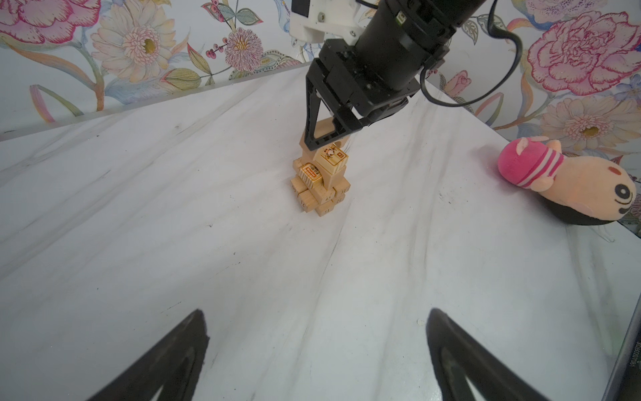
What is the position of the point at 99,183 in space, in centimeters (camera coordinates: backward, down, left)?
(-32.3, -1.4, 31.3)

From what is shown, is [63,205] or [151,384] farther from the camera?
[63,205]

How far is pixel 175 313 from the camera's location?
0.825 feet

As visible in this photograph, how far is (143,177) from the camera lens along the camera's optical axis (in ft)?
1.11

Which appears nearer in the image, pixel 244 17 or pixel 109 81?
pixel 109 81

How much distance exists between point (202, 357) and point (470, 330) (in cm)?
32.0

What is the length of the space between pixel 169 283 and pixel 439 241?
1.218ft

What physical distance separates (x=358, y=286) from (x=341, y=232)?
7.4 cm

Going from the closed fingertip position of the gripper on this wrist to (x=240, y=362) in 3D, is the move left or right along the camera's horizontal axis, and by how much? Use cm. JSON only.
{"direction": "left", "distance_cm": 8.0}

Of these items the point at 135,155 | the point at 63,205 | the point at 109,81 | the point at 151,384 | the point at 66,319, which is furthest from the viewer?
the point at 109,81

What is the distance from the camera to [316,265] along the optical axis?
301 millimetres

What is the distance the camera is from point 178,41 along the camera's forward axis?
1.409 feet

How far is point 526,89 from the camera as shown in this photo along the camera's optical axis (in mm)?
507

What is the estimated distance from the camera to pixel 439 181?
411 mm

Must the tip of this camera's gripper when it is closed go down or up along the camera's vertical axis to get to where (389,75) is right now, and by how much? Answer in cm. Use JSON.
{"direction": "up", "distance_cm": 14.2}

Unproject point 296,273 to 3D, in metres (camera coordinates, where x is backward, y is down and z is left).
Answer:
(-0.292, 0.095, 0.027)

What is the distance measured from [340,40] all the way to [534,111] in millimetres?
571

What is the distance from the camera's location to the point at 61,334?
229mm

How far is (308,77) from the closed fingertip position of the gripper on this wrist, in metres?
0.18

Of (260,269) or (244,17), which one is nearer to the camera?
(260,269)

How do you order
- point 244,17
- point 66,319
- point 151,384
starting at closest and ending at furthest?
point 151,384
point 66,319
point 244,17

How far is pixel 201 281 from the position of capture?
27.2 centimetres

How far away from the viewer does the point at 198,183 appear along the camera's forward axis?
0.34 m

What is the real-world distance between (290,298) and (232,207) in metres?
0.15

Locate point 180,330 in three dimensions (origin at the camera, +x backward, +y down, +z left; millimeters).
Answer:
(-80, 45, 49)

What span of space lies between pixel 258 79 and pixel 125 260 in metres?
0.41

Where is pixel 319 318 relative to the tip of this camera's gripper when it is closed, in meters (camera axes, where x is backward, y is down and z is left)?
(-0.173, 0.087, -0.003)
